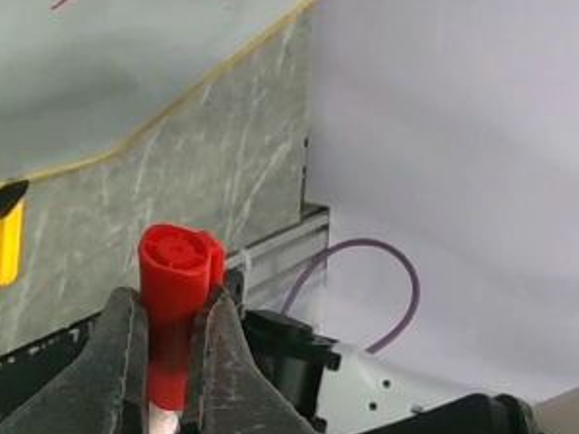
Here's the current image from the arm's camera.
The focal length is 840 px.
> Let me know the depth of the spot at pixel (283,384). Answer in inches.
23.2
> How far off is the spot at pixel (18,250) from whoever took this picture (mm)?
496
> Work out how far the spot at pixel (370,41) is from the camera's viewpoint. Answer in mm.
852
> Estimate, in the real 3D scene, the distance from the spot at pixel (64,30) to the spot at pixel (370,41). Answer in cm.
58.1
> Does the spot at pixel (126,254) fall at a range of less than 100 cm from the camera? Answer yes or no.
Yes
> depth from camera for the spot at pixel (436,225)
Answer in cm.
86.1
